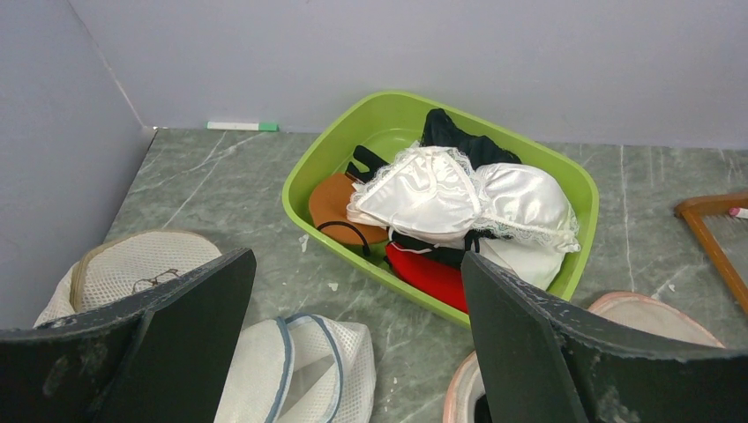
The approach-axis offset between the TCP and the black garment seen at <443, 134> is 32.5cm.
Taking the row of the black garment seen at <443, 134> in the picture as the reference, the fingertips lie below it.
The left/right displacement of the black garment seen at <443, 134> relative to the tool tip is 9.7cm to the right.
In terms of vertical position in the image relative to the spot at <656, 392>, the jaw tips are further up.
